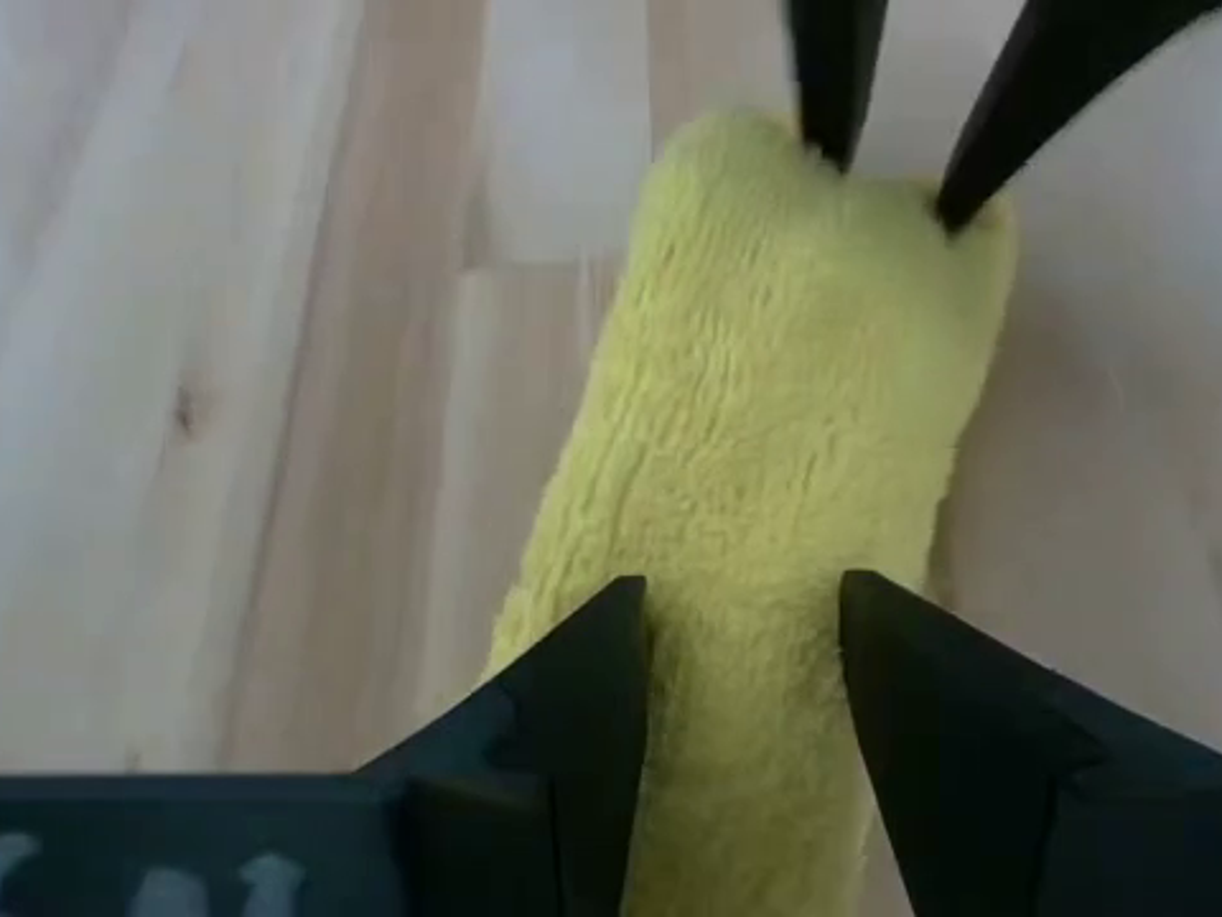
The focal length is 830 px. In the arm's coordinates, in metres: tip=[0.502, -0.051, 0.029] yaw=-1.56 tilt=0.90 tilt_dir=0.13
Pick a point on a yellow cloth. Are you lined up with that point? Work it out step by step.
Yellow cloth: pixel (793, 357)
Going straight down, the gripper lands at: (737, 611)
Error right in the image: about 0.010 m
Error up in the image: about 0.027 m
Image right, in the arm's axes = (cos(yaw), sin(yaw)) = (cos(-1.56), sin(-1.56)) = (0.011, -1.000)
Image up, in the arm's axes = (-sin(yaw), cos(yaw)) = (1.000, 0.011)
Move = error right * image right + error up * image up = 0.010 * (0.011, -1.000) + 0.027 * (1.000, 0.011) = (0.027, -0.010) m
Goal = tip + move = (0.502, -0.051) + (0.027, -0.010) = (0.529, -0.061) m
Distance to move = sqrt(0.027^2 + (-0.010)^2) = 0.029 m
Lined up (within 0.02 m)? 0.029 >= 0.02, so no
